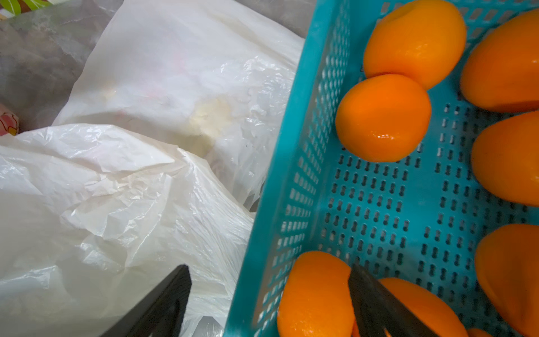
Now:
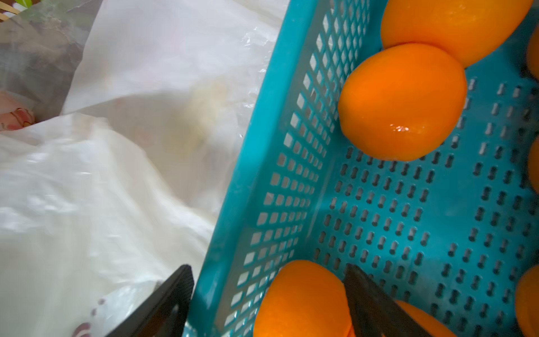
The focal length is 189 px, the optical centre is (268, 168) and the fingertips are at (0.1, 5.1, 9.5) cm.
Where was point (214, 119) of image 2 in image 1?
[218, 131]
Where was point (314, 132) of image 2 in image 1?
[318, 141]
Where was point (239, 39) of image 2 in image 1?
[241, 64]
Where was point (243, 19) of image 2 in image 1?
[244, 48]
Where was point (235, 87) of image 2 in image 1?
[238, 104]
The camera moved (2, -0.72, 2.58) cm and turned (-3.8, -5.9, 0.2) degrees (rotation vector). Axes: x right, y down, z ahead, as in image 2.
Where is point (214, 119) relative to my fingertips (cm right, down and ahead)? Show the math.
In image 1: (218, 131)
Lens distortion: small
With the camera's turn undone = (218, 131) rotated by (3.8, 5.9, -0.2) degrees = (238, 119)
Shift in x = 238 - 214 = 24 px
Pixels from centre = 238 - 268 = -30 px
Depth = (focal length * move right - pixels from centre * move ahead) / shift = (189 * 2 - (-30) * 2.58) / 24 = (378 - (-77.4)) / 24 = 455.4 / 24 = 19.0 cm
Right of the camera ~ -5.4 cm
Down from the camera ~ -4.6 cm
From the fingertips = (right, down, depth) - fingertips = (-5.4, -4.6, 19.0) - (0.1, 5.1, 9.5) = (-5.5, -9.7, 9.5) cm
If I closed now, would that point be between the fingertips? no
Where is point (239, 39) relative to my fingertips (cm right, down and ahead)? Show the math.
In image 1: (241, 64)
Lens distortion: small
With the camera's turn undone = (241, 64) rotated by (3.8, 5.9, -0.2) degrees = (260, 48)
Shift in x = 260 - 239 = 21 px
Pixels from centre = 260 - 268 = -8 px
Depth = (focal length * move right - pixels from centre * move ahead) / shift = (189 * 2 - (-8) * 2.58) / 21 = (378 - (-20.64)) / 21 = 398.64 / 21 = 19.0 cm
Right of the camera ~ -2.9 cm
Down from the camera ~ -12.0 cm
From the fingertips = (right, down, depth) - fingertips = (-2.9, -12.0, 19.0) - (0.1, 5.1, 9.5) = (-3.0, -17.1, 9.5) cm
If I closed now, would that point be between the fingertips? no
